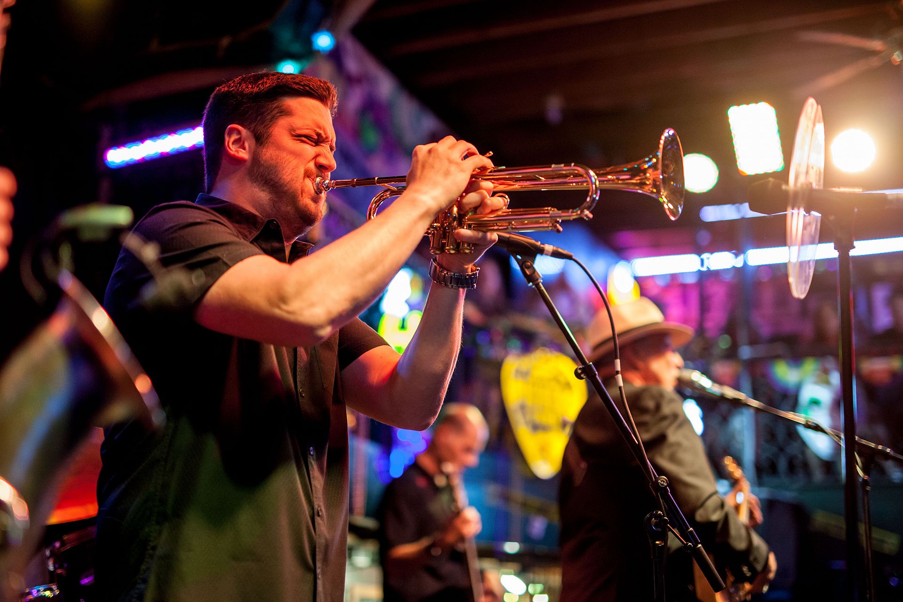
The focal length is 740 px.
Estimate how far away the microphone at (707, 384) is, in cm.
358.4
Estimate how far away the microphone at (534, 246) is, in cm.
231.2
